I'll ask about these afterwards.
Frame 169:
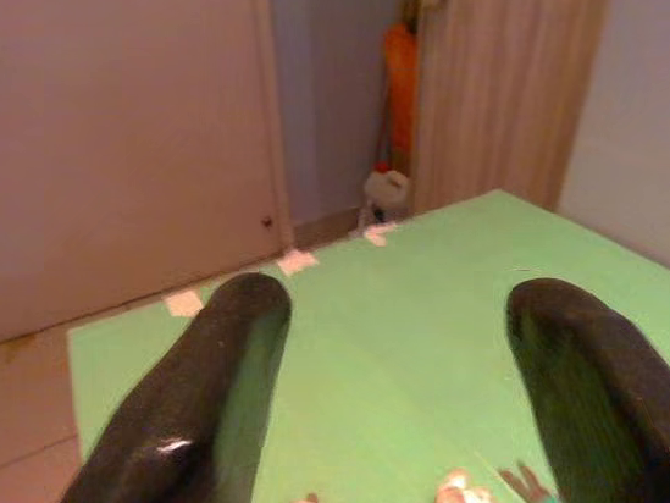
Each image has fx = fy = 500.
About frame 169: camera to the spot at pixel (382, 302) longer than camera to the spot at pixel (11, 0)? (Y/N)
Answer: N.
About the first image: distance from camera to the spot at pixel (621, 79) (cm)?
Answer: ~53.6 centimeters.
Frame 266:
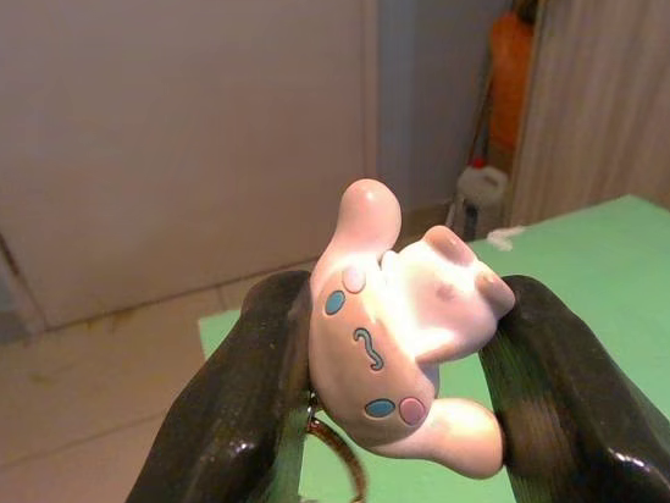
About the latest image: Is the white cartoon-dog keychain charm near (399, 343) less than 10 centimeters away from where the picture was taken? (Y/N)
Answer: Y.
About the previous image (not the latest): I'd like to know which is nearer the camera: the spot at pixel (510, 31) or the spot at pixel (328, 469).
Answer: The spot at pixel (328, 469).
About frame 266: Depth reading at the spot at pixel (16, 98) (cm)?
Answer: ~89.0 centimeters.
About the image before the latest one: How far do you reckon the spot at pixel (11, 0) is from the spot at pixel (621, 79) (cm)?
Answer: ~93.8 centimeters.
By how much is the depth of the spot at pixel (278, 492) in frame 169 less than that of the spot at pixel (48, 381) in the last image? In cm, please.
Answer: 68.5 centimeters.
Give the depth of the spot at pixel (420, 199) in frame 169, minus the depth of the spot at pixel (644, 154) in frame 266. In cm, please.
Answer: 32.8 centimeters.
